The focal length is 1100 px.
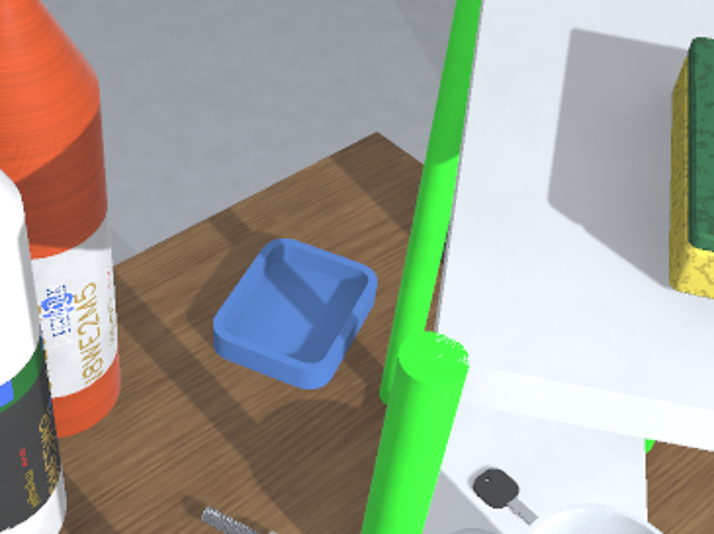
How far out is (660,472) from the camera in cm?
71.4

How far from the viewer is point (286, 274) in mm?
802

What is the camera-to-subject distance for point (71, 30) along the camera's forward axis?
2.563m

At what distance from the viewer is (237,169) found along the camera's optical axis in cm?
226.5

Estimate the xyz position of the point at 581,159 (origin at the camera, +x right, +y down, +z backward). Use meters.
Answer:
(0.076, -0.036, -0.382)

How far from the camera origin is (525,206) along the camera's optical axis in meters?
0.360

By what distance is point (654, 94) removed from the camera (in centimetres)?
41.4

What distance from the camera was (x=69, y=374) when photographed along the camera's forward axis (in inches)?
25.33

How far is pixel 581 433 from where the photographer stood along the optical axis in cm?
70.8

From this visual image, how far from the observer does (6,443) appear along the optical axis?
538mm
